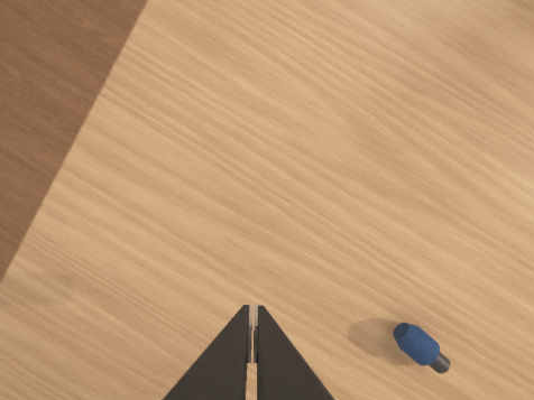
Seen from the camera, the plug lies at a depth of 0.192 metres.
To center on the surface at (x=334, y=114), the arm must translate right.
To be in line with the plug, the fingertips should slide 0.095 metres right.
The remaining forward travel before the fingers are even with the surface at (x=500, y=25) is 0.041 metres.
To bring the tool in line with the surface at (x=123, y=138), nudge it left.
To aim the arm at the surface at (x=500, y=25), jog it 0.134 metres right and 0.151 metres up.
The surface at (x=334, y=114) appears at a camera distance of 0.196 metres.
